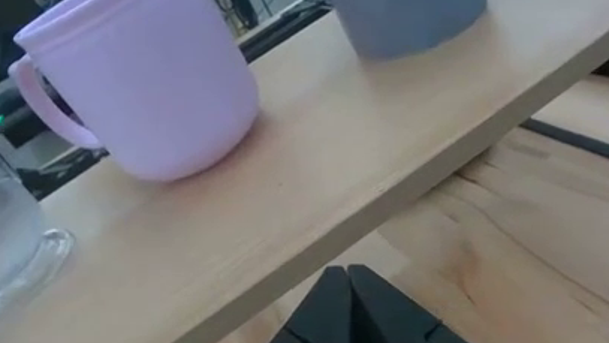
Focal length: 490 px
<question>Quick one: depth of the spot at pixel [238, 171]?</question>
<answer>about 8.9 inches</answer>
<question>The light-wood shelf at [412, 125] is less than 20 inches from camera, true?</question>
<answer>yes</answer>
<question>Out of the spot at pixel [534, 80] and the spot at pixel [195, 65], which is closer in?</question>
<answer>the spot at pixel [534, 80]</answer>
<question>Based on this photo, what's the distance between the light-wood shelf at [412, 125] and the pink-purple mug at [150, 71]?</question>
<answer>about 4.4 inches</answer>
<question>Depth to the pink-purple mug at [150, 71], please.</question>
<answer>about 8.1 inches</answer>
<question>Camera distance of the spot at pixel [361, 333]?</question>
<answer>about 3.2 inches</answer>
